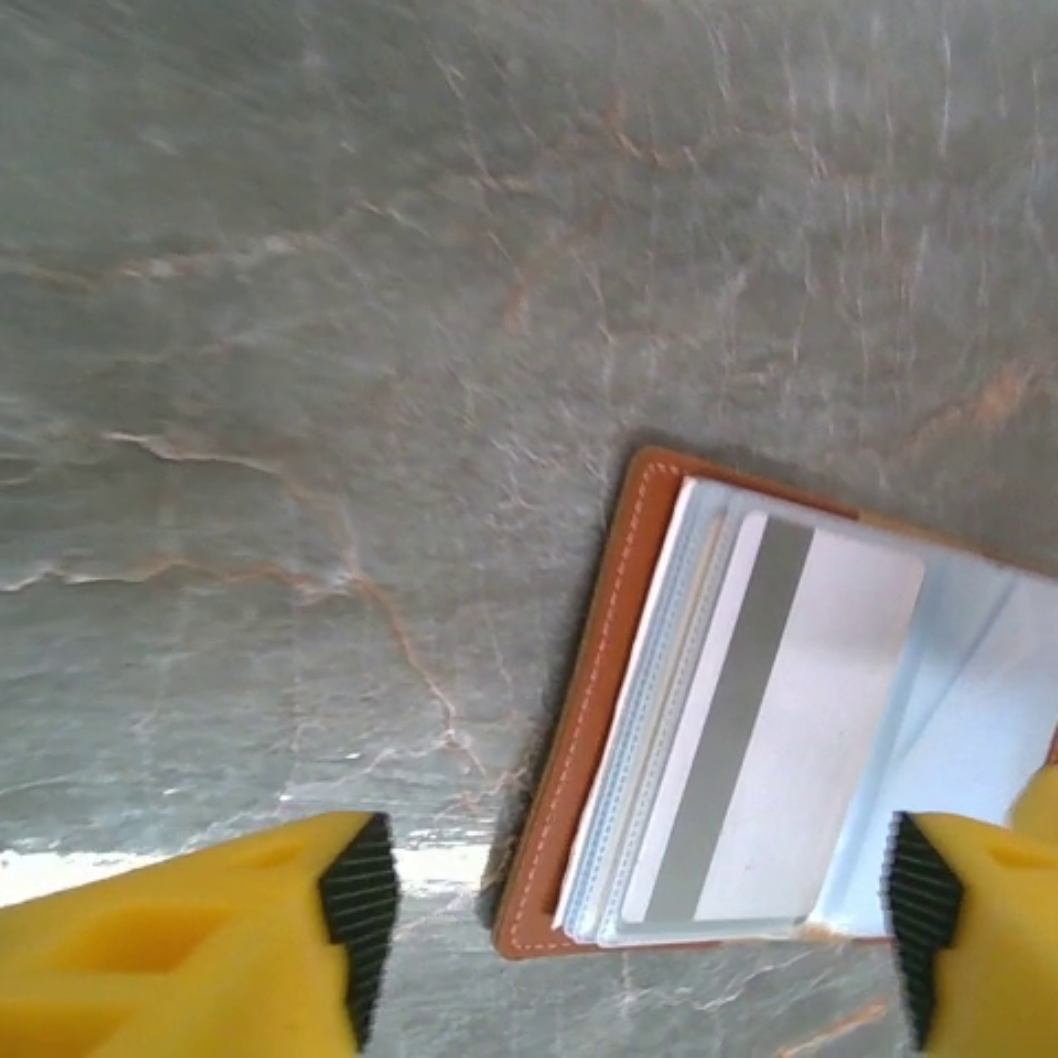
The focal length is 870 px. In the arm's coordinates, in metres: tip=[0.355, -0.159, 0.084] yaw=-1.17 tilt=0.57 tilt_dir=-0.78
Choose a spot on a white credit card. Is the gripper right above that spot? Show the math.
White credit card: at (807, 629)
Spot straight below the gripper: (435, 646)
Error right in the image ≈ 0.076 m
Error up in the image ≈ -0.008 m
Image right, in the arm's axes = (cos(yaw), sin(yaw)) = (cos(-1.17), sin(-1.17)) = (0.390, -0.921)
Image up, in the arm's axes = (-sin(yaw), cos(yaw)) = (0.921, 0.390)
Move = error right × image right + error up × image up = 0.076 × (0.390, -0.921) + (-0.008) × (0.921, 0.390) = (0.022, -0.073) m
New position = tip + move = (0.355, -0.159) + (0.022, -0.073) = (0.377, -0.232) m
Length of the move = √(0.022² + (-0.073)²) = 0.076 m
Lined up (within 0.02 m)? 0.076 ≥ 0.02, so no
